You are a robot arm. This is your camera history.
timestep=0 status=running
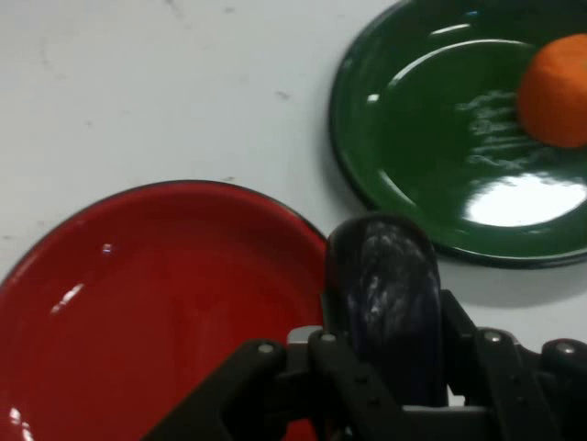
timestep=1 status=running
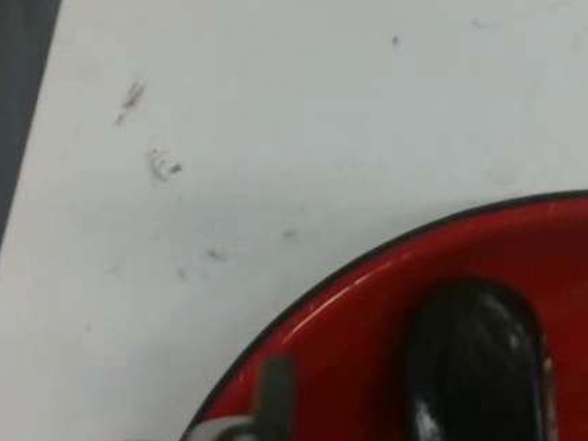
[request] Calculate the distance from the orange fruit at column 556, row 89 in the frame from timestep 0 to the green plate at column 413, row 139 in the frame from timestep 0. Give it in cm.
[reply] 9
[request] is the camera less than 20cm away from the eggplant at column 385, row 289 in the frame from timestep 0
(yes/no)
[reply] Yes
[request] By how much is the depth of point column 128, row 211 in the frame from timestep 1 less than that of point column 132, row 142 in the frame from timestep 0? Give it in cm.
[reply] 12
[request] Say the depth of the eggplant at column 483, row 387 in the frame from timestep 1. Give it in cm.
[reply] 21
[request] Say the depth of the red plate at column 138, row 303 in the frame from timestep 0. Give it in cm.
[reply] 35
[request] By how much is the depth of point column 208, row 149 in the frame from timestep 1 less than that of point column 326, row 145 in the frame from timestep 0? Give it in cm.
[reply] 9
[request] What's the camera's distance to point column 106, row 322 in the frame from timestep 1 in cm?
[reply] 28
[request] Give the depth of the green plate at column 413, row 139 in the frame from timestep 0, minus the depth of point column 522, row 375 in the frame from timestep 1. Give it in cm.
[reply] 17
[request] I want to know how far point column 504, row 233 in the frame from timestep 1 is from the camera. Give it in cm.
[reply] 22
